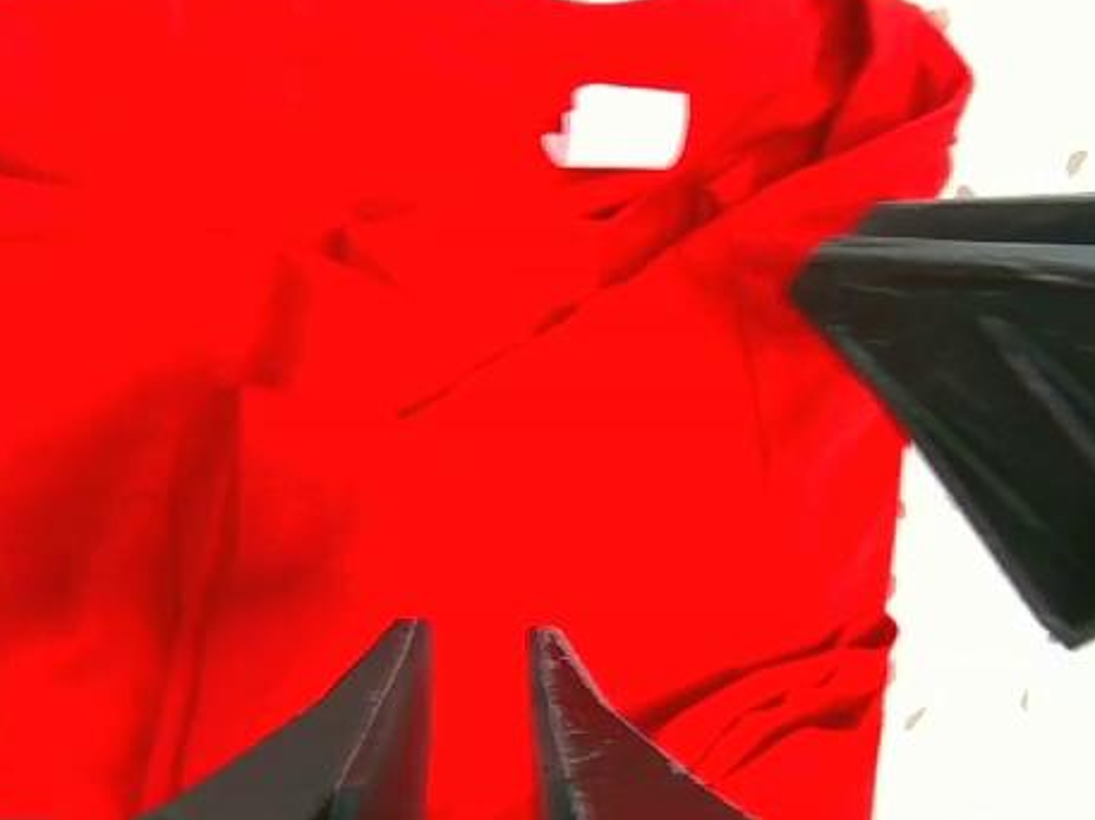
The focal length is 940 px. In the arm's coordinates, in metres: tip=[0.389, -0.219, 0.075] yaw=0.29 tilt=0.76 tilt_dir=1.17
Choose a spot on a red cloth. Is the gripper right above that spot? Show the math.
Red cloth: at (202, 315)
Where the gripper would land: (356, 544)
Gap right in the picture ~ -0.026 m
Gap up in the picture ~ 0.047 m
Picture right, in the arm's axes = (cos(yaw), sin(yaw)) = (cos(0.29), sin(0.29)) = (0.958, 0.286)
Picture up, in the arm's axes = (-sin(yaw), cos(yaw)) = (-0.286, 0.958)
Move = gap right * picture right + gap up * picture up = -0.026 * (0.958, 0.286) + 0.047 * (-0.286, 0.958) = (-0.038, 0.038) m
Target = tip + move = (0.389, -0.219) + (-0.038, 0.038) = (0.351, -0.181) m
Distance to move = sqrt((-0.038)**2 + 0.038**2) = 0.054 m
Lined up (within 0.02 m)? 0.054 >= 0.02, so no
